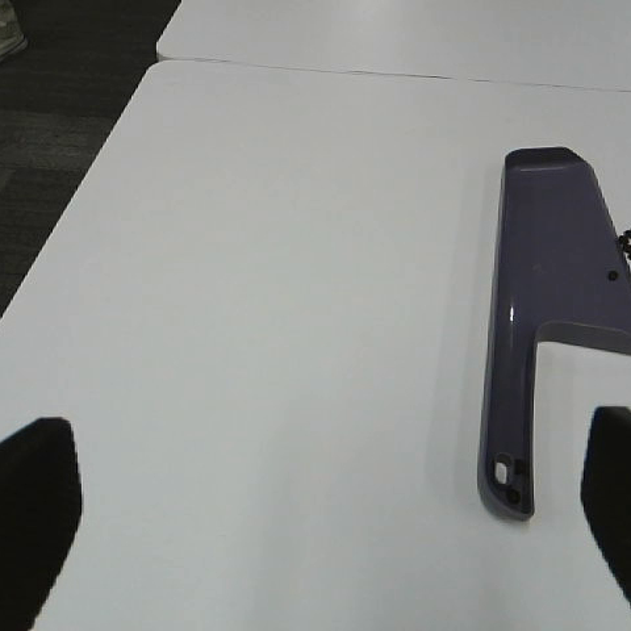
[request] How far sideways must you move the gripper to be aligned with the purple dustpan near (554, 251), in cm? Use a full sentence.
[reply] I need to move sideways to line up with the purple dustpan near (554, 251), and the move is 18.6 cm right.
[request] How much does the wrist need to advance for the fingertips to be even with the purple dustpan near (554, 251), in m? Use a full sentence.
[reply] Along the tool axis, the purple dustpan near (554, 251) sits beyond the tool tip by 0.393 m.
